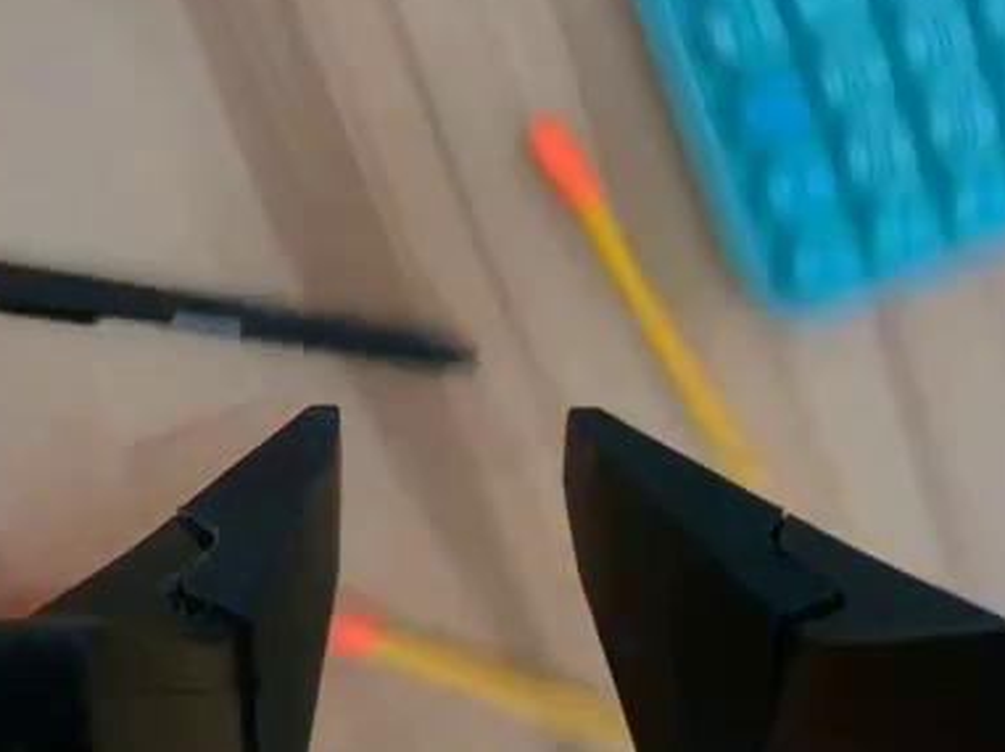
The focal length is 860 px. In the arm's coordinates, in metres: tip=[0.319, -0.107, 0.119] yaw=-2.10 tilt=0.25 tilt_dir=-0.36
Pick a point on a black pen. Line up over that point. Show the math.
Black pen: at (204, 315)
Going straight down, the gripper lands at: (437, 311)
Error right in the picture: about -0.063 m
Error up in the picture: about -0.001 m
Picture right, in the arm's axes = (cos(yaw), sin(yaw)) = (cos(-2.10), sin(-2.10)) = (-0.505, -0.863)
Picture up, in the arm's axes = (-sin(yaw), cos(yaw)) = (0.863, -0.505)
Move = error right * picture right + error up * picture up = -0.063 * (-0.505, -0.863) + (-0.001) * (0.863, -0.505) = (0.031, 0.055) m
Goal = tip + move = (0.319, -0.107) + (0.031, 0.055) = (0.350, -0.052) m
Distance to move = sqrt(0.031^2 + 0.055^2) = 0.063 m
Lined up already (within 0.02 m)? 0.063 >= 0.02, so no
